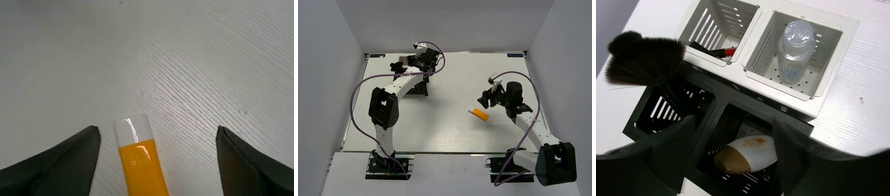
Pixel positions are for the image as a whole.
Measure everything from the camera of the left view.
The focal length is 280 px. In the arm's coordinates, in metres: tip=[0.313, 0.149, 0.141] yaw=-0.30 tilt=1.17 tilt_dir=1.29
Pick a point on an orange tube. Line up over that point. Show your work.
Orange tube: at (145, 190)
Spot straight below the gripper: (168, 155)
Error right in the picture ≈ -0.021 m
Error up in the picture ≈ -0.033 m
Picture right, in the arm's axes = (cos(yaw), sin(yaw)) = (cos(-0.30), sin(-0.30)) = (0.955, -0.296)
Picture up, in the arm's axes = (-sin(yaw), cos(yaw)) = (0.296, 0.955)
Move = error right · picture right + error up · picture up = -0.021 · (0.955, -0.296) + (-0.033) · (0.296, 0.955) = (-0.030, -0.025) m
Target = tip + move = (0.313, 0.149) + (-0.030, -0.025) = (0.283, 0.124) m
Distance to move = √((-0.030)² + (-0.025)²) = 0.039 m
Lined up to begin with (within 0.02 m)? 0.039 ≥ 0.02, so no
